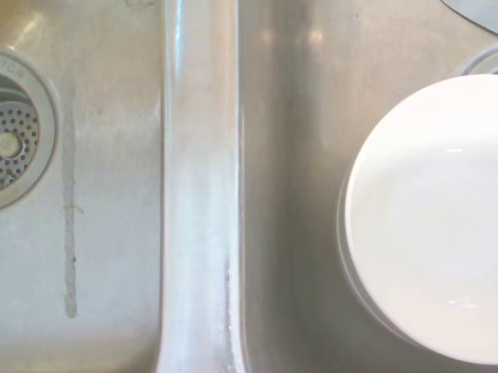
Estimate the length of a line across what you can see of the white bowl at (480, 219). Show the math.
Actual size ~ 14.8 cm
Opposite edges: (480, 74), (480, 363)
Apparent size = 363 - 74 = 289 px
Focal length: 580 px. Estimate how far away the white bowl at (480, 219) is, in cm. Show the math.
Depth = focal length * actual size / apparent size = 580 * 14.8 / 289 = 29.7 cm
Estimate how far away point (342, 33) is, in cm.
41.0
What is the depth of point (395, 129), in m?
0.305
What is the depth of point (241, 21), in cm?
22.5
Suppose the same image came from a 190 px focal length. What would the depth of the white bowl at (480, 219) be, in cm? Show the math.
Depth = focal length * actual size / apparent size = 190 * 14.8 / 289 = 9.7 cm
